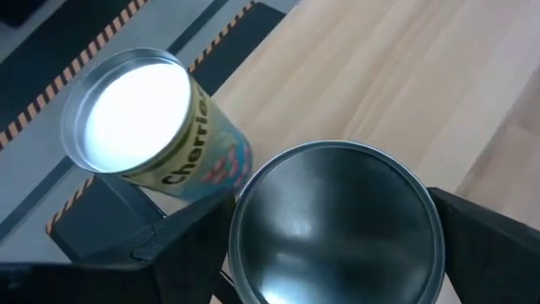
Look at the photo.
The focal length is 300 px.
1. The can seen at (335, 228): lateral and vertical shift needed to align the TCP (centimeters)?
Pointing the fingers straight at the can seen at (335, 228) calls for a shift of 0.0 cm to the right and 0.2 cm down.
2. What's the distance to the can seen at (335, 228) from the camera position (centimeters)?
In this image, the depth of the can seen at (335, 228) is roughly 9.7 cm.
